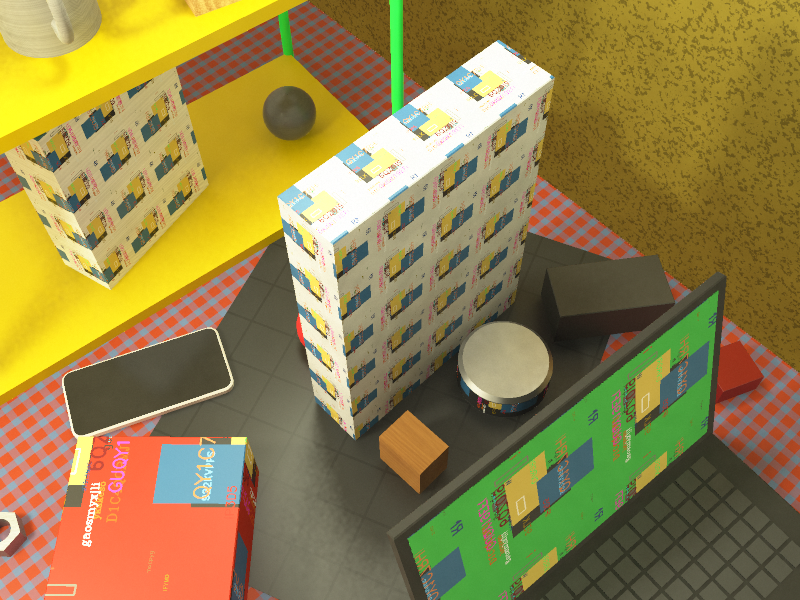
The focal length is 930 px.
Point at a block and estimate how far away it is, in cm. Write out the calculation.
Position in the image: (413, 451)
Opposite edges: (388, 428), (438, 474)
Size in pixels = √((438 − 388)² + (474 − 428)²) = 68 px
Physical size ≈ 5.8 cm
Distance from the camera = focal length × physical size ÷ size in pixels = 930 × 5.8 ÷ 68 = 79.3 cm
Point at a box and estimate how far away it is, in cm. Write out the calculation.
Position in the image: (605, 297)
Opposite edges: (544, 305), (670, 289)
Size in pixels = √((670 − 544)² + (305 − 289)²) = 127 px
Physical size ≈ 11.5 cm
Distance from the camera = focal length × physical size ÷ size in pixels = 930 × 11.5 ÷ 127 = 84.2 cm
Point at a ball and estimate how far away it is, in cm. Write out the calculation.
Position in the image: (289, 113)
Opposite edges: (289, 86), (289, 140)
Size in pixels = 140 − 86 = 54 px
Physical size ≈ 5.5 cm
Distance from the camera = focal length × physical size ÷ size in pixels = 930 × 5.5 ÷ 54 = 94.7 cm
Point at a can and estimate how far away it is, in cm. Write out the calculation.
Position in the image: (504, 369)
Opposite edges: (505, 321), (505, 417)
Size in pixels = 417 − 321 = 96 px
Physical size ≈ 8.8 cm
Distance from the camera = focal length × physical size ÷ size in pixels = 930 × 8.8 ÷ 96 = 85.3 cm
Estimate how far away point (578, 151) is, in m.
1.26
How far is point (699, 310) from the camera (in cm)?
67.7
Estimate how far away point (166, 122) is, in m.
0.85
